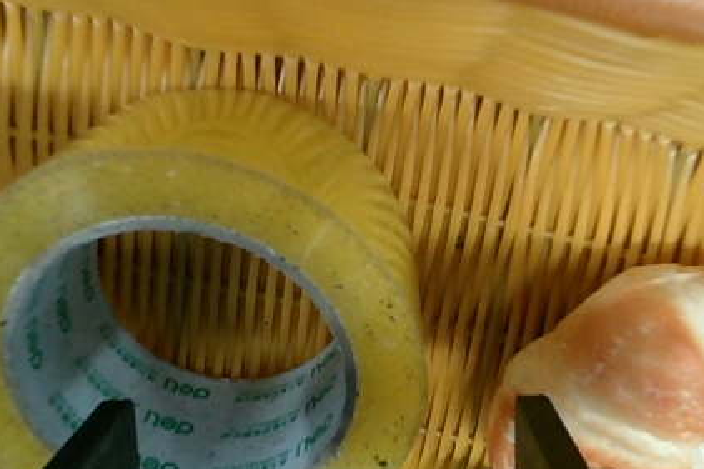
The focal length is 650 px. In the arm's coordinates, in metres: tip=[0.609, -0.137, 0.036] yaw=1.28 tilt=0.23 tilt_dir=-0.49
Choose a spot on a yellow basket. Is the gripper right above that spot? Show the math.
Yellow basket: at (575, 112)
Going straight down, the gripper lands at: (327, 406)
Offset right in the picture ≈ 0.062 m
Offset up in the picture ≈ 0.071 m
Picture right, in the arm's axes = (cos(yaw), sin(yaw)) = (cos(1.28), sin(1.28)) = (0.287, 0.958)
Picture up, in the arm's axes = (-sin(yaw), cos(yaw)) = (-0.958, 0.287)
Move = offset right × picture right + offset up × picture up = 0.062 × (0.287, 0.958) + 0.071 × (-0.958, 0.287) = (-0.050, 0.080) m
Goal = tip + move = (0.609, -0.137) + (-0.050, 0.080) = (0.559, -0.057) m
Distance to move = √((-0.050)² + 0.080²) = 0.094 m
Lined up (within 0.02 m)? 0.094 ≥ 0.02, so no
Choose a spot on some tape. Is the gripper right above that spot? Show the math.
Tape: at (257, 464)
Going straight down, the gripper lands at: (327, 406)
Offset right in the picture ≈ -0.019 m
Offset up in the picture ≈ -0.019 m
Picture right, in the arm's axes = (cos(yaw), sin(yaw)) = (cos(1.28), sin(1.28)) = (0.287, 0.958)
Picture up, in the arm's axes = (-sin(yaw), cos(yaw)) = (-0.958, 0.287)
Move = offset right × picture right + offset up × picture up = -0.019 × (0.287, 0.958) + (-0.019) × (-0.958, 0.287) = (0.013, -0.024) m
Goal = tip + move = (0.609, -0.137) + (0.013, -0.024) = (0.622, -0.161) m
Distance to move = √(0.013² + (-0.024)²) = 0.027 m
Lined up (within 0.02 m)? 0.027 ≥ 0.02, so no
